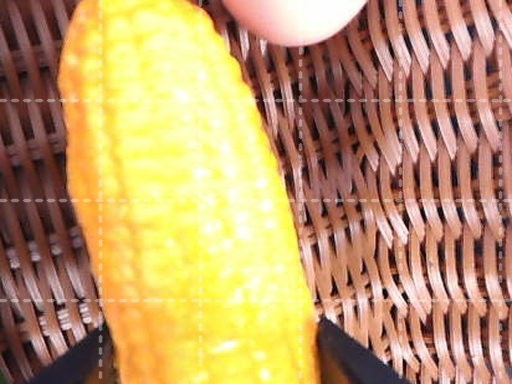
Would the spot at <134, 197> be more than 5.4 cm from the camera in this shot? Yes.
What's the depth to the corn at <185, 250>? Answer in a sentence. The estimated depth of the corn at <185, 250> from the camera is 10.1 cm.
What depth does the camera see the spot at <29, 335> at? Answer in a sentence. From where the picture was taken, the spot at <29, 335> is about 14.1 cm away.
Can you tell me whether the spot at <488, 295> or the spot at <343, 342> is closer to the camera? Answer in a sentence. Between the spot at <488, 295> and the spot at <343, 342>, the one closer to the camera is the spot at <343, 342>.
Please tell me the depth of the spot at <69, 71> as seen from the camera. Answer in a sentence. From the viewpoint of this photo, the spot at <69, 71> is 10.5 cm away.
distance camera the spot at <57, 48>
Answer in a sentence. In this image, the depth of the spot at <57, 48> is roughly 14.0 cm.
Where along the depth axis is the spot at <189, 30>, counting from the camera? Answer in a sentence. The photo places the spot at <189, 30> at a depth of 11.1 cm.
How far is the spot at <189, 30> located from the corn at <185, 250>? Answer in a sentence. As the crow flies, the spot at <189, 30> to the corn at <185, 250> is 4.4 cm.
